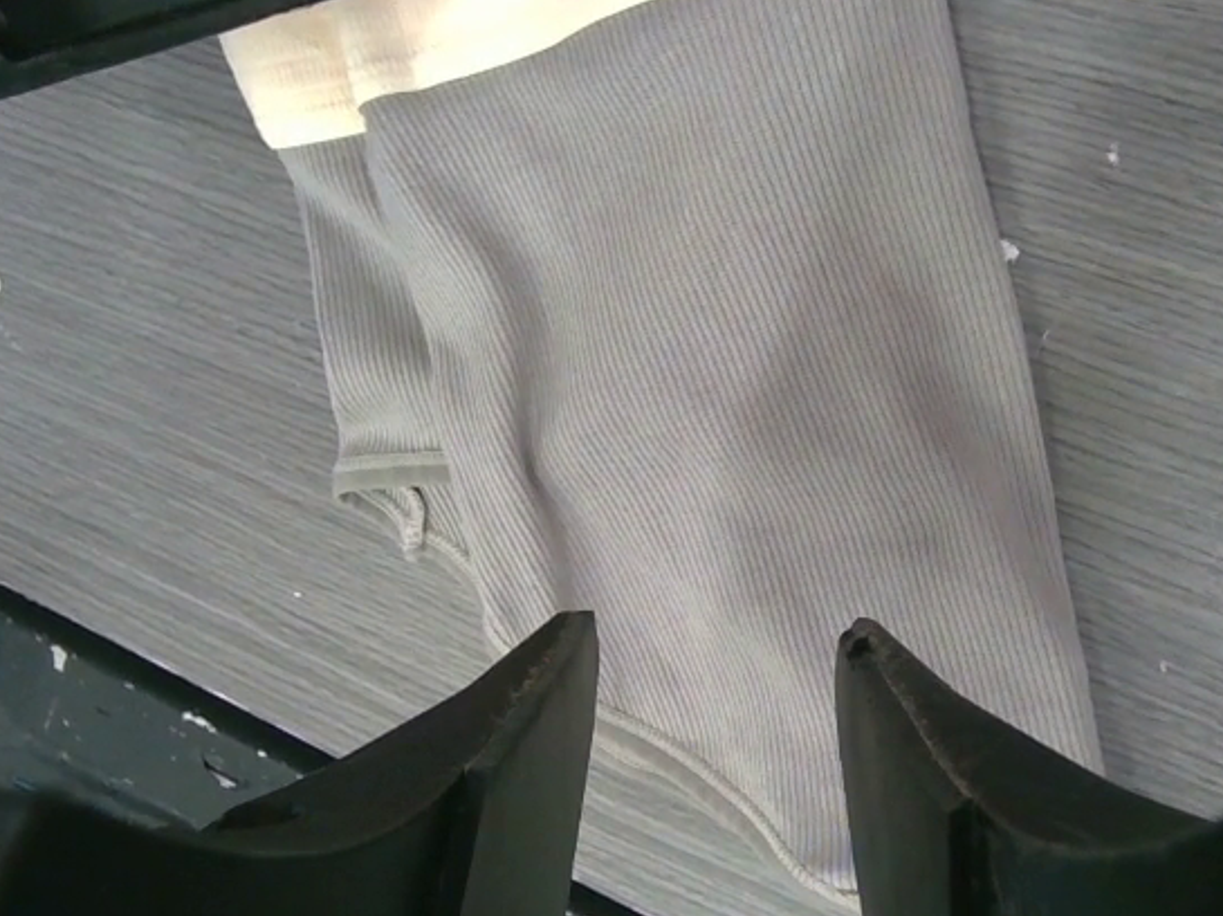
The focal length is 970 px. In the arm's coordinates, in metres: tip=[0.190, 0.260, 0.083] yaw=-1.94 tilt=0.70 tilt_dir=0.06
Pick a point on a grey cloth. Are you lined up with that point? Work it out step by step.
Grey cloth: at (678, 369)
Where the gripper would land, going straight down: (823, 527)
Offset right in the picture ≈ -0.033 m
Offset up in the picture ≈ 0.033 m
Picture right, in the arm's axes = (cos(yaw), sin(yaw)) = (cos(-1.94), sin(-1.94)) = (-0.361, -0.933)
Picture up, in the arm's axes = (-sin(yaw), cos(yaw)) = (0.933, -0.361)
Move = offset right · picture right + offset up · picture up = -0.033 · (-0.361, -0.933) + 0.033 · (0.933, -0.361) = (0.043, 0.019) m
Goal = tip + move = (0.190, 0.260) + (0.043, 0.019) = (0.233, 0.279) m
Length of the move = √(0.043² + 0.019²) = 0.047 m
Lined up (within 0.02 m)? 0.047 ≥ 0.02, so no
